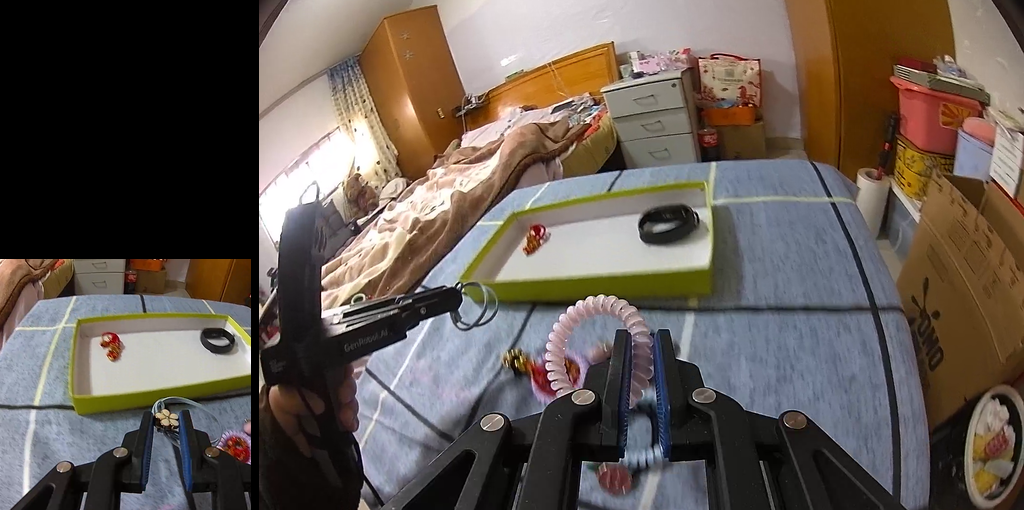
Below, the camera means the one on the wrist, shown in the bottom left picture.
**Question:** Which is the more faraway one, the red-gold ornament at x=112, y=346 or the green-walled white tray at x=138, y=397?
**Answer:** The red-gold ornament is the more distant one.

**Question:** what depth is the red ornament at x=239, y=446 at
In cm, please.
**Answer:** Somewhere near 16.9 cm.

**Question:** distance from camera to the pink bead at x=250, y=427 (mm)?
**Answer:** 177 mm.

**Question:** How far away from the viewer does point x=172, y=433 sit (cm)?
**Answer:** Roughly 11.9 cm from the viewpoint.

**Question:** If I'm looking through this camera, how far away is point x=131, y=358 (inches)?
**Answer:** The depth is 10.3 in.

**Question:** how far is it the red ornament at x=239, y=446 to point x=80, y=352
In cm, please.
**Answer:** I get 24.0 cm.

